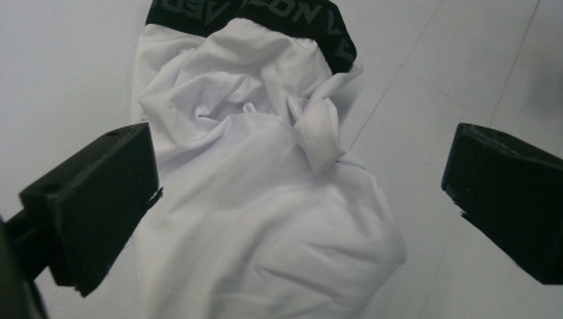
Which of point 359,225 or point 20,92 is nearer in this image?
point 359,225

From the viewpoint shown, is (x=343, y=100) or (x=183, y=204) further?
(x=343, y=100)

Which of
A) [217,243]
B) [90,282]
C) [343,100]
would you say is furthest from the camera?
[343,100]

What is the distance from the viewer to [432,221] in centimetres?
20.5

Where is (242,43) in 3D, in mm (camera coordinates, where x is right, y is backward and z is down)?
(-25, -179, -73)

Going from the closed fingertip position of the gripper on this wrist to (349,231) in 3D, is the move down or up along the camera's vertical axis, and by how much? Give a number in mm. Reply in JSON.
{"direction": "down", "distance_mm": 40}

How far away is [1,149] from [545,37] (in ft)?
1.617

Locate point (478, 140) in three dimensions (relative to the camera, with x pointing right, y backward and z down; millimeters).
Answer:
(51, -74, -5)

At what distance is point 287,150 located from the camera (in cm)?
15.9

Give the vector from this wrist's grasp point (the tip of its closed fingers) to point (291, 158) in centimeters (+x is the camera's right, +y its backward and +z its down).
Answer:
(0.1, -5.1, 0.4)

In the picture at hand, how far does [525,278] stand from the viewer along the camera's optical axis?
20.0 centimetres

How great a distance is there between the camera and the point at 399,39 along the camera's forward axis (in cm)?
27.3

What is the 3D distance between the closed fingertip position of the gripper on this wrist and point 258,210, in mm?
55

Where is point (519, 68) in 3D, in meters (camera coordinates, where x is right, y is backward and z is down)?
(0.239, -0.286, -0.091)

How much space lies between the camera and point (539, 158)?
0.061 m

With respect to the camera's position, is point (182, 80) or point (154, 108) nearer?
point (154, 108)

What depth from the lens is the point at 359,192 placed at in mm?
146

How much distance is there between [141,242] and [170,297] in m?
0.033

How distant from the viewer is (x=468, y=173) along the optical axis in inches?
3.08

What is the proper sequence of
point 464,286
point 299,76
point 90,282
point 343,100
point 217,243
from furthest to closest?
1. point 343,100
2. point 464,286
3. point 299,76
4. point 217,243
5. point 90,282

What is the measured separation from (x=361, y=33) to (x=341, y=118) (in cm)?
9.9

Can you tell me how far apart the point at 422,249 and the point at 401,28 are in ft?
0.682

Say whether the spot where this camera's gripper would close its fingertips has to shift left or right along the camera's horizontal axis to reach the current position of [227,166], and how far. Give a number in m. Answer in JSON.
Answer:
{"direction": "left", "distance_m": 0.034}

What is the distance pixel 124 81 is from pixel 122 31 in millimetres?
49

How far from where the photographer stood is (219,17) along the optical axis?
22.6 cm

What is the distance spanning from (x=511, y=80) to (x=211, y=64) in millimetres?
284

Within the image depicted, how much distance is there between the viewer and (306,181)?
0.158 metres
